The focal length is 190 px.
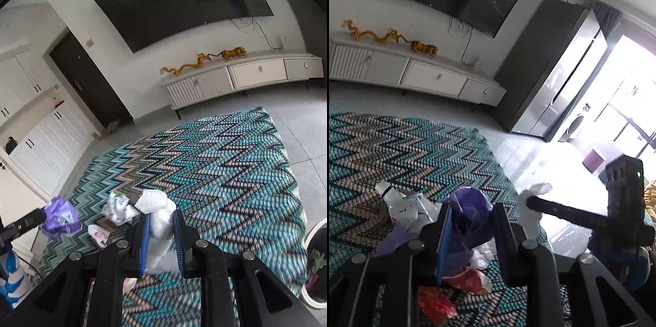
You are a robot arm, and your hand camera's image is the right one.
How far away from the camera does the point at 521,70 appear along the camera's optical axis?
1971 millimetres

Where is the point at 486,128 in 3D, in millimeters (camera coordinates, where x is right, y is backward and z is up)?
(-57, -1938, 361)

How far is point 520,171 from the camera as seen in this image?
5.389 feet

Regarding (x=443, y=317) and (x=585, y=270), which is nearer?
(x=585, y=270)

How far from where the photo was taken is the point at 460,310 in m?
0.182

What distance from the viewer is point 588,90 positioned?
2432 mm

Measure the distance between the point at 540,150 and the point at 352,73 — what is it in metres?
2.162

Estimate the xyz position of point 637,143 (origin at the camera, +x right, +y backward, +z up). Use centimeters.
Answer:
(302.9, -313.4, 37.5)

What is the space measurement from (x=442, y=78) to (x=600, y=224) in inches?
64.96

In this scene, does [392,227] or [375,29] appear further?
[375,29]

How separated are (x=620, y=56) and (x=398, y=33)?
348.8 centimetres

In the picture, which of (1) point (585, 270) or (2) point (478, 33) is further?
(2) point (478, 33)

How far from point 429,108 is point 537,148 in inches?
54.91

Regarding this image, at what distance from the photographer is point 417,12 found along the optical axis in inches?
44.24

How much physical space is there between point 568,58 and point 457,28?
1.186m

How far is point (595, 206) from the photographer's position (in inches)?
82.96

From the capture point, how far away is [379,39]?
3.414ft

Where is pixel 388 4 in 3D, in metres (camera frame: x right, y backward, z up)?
(-0.754, -0.912, 1.216)

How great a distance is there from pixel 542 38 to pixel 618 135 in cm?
278.0

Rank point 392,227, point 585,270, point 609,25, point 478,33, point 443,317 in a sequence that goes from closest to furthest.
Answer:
point 585,270 → point 443,317 → point 392,227 → point 478,33 → point 609,25

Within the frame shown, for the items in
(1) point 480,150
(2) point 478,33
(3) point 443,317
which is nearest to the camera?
(3) point 443,317

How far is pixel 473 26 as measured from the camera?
1.481 m

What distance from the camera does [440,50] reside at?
154.5 centimetres
